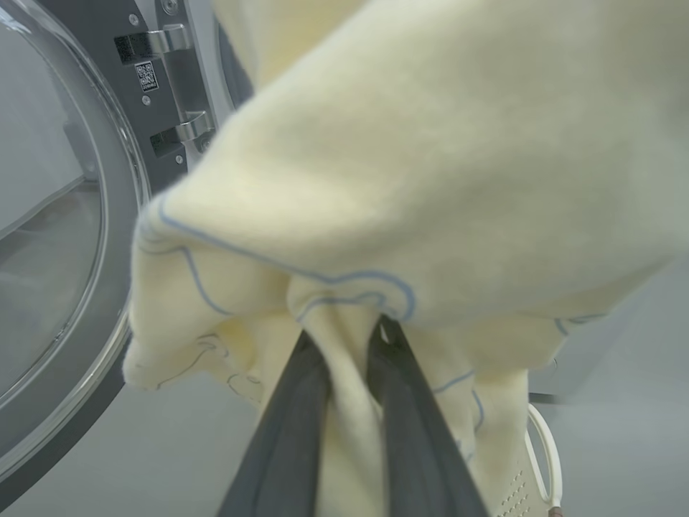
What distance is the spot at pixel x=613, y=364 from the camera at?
around 586 mm
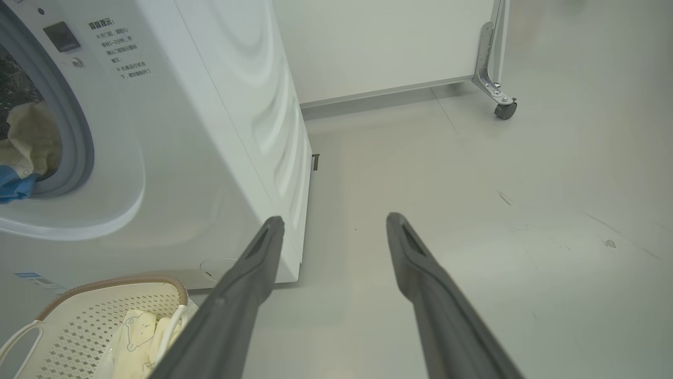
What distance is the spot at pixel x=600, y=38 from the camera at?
around 1062 mm
